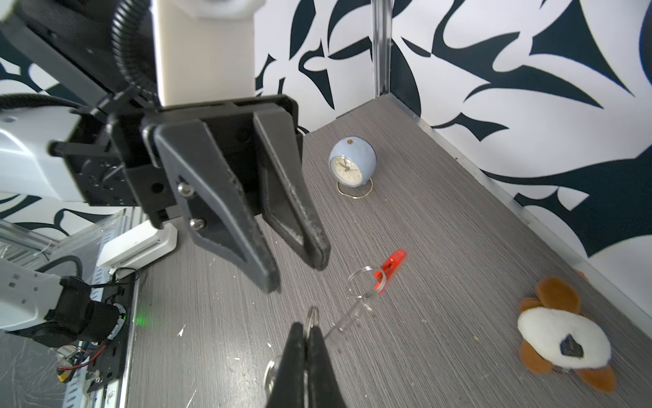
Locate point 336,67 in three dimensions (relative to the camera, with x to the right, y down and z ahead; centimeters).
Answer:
(6.3, -33.4, 58.5)

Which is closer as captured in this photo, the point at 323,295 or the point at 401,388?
the point at 401,388

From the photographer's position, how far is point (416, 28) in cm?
46.3

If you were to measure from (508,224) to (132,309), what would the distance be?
71.7 cm

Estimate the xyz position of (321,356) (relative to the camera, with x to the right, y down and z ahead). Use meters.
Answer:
(0.003, 0.045, 0.073)

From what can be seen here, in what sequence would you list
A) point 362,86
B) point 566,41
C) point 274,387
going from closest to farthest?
point 274,387, point 566,41, point 362,86

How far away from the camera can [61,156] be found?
17.0cm

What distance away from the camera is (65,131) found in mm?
174

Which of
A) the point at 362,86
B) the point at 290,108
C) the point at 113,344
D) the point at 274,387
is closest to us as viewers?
the point at 274,387

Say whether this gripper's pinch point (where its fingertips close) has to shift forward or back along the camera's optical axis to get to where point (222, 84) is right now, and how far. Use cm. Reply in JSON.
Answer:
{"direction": "forward", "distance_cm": 2.3}

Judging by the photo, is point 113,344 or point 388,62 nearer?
point 113,344

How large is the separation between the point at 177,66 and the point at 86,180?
0.498ft

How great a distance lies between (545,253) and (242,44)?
0.459 m

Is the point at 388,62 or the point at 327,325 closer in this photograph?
the point at 327,325

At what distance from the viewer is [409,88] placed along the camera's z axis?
56.3 centimetres

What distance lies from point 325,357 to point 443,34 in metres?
0.529

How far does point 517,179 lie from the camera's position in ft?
1.273

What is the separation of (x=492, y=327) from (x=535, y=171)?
0.772 feet

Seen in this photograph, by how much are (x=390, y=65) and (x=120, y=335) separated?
32.55 inches

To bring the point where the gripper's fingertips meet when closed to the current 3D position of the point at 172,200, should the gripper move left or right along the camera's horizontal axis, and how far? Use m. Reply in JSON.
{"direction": "left", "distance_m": 0.078}

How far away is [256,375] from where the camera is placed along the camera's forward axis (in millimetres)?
353

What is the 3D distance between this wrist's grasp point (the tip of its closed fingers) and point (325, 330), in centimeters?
29.6

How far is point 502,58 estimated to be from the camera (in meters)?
0.336

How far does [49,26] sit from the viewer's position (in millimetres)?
121

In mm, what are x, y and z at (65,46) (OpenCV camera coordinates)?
(-137, -84, 127)

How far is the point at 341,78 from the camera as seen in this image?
61.0 centimetres

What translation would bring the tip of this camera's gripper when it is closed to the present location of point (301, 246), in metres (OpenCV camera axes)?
(-0.004, -0.033, 0.015)
